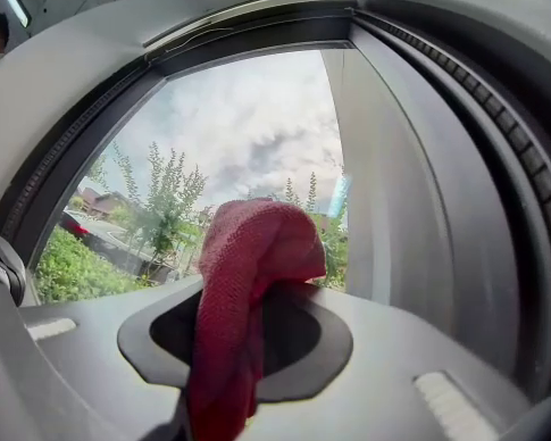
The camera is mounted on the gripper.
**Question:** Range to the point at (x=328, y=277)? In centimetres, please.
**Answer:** 202.4

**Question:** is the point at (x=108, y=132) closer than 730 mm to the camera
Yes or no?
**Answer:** yes

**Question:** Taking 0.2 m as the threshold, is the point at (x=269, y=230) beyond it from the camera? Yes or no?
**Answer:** no

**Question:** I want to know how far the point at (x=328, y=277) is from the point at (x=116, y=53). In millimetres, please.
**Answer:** 2427

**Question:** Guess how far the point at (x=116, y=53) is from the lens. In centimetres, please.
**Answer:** 24.2

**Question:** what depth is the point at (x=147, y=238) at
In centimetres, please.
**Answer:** 281.4

